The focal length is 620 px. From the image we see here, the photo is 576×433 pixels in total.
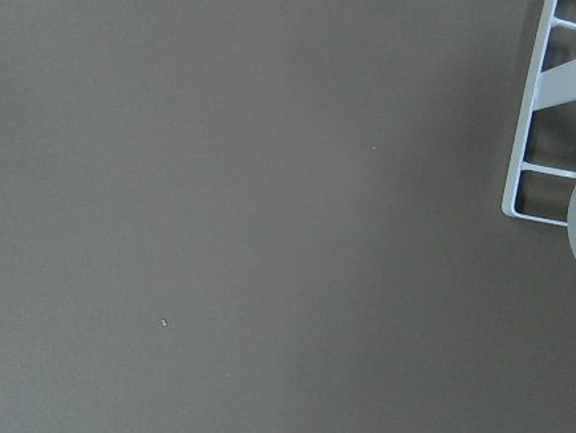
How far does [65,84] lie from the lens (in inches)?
13.11

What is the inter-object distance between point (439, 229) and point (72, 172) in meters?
0.205

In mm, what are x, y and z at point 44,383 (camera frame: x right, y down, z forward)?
(-135, 92, 340)

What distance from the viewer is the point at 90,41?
13.08 inches

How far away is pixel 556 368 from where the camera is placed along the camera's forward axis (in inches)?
13.71

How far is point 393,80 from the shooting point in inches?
13.32

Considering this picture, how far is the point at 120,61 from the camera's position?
333mm

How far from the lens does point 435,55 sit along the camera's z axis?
0.339 m

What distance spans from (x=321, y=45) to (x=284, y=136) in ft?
0.175

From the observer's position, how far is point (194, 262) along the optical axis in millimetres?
340

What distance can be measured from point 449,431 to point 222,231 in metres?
0.166

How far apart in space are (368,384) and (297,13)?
207mm

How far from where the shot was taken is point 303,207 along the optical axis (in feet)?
1.116

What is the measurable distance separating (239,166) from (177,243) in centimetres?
5.5

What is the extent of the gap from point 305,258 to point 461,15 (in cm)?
15.8

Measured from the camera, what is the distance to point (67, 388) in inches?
13.40

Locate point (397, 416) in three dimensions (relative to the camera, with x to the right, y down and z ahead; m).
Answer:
(0.060, 0.110, 0.347)

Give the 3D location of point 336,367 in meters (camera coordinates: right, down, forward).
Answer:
(0.026, 0.083, 0.345)
